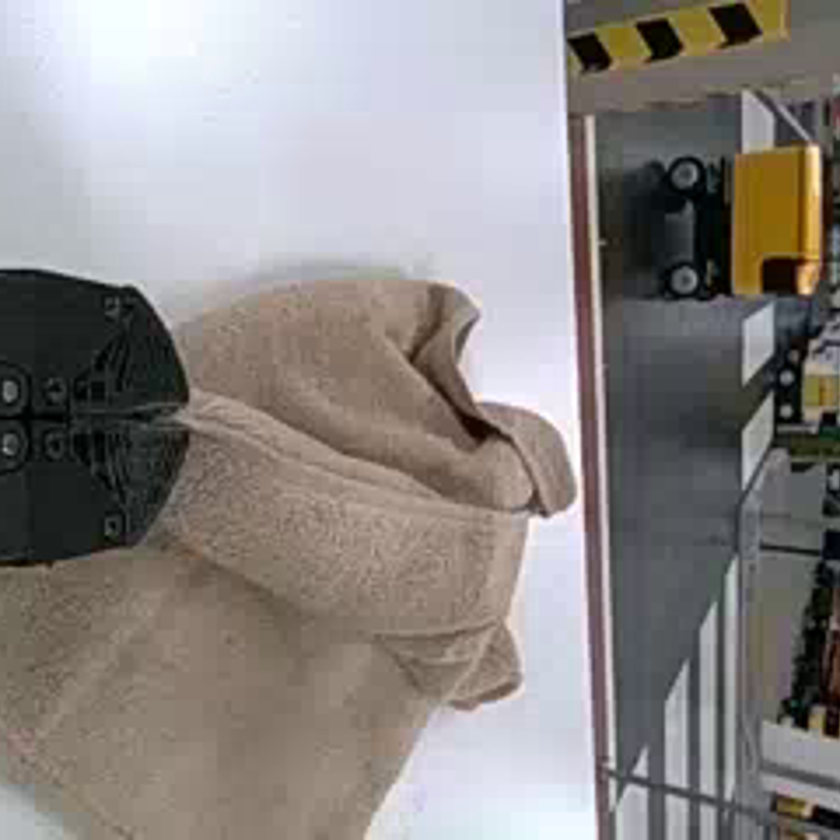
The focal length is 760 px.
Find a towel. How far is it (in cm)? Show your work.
Pixel: (201, 677)
Edges: (37, 793), (475, 395)
Apparent span = √((475 - 37)² + (793 - 395)²) = 592 px
True span ≈ 23.4 cm
Depth = focal length · true span / apparent span = 760 · 23.4 / 592 = 30.0 cm
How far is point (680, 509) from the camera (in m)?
4.53
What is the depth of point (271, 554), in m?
0.27
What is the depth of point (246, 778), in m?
0.32
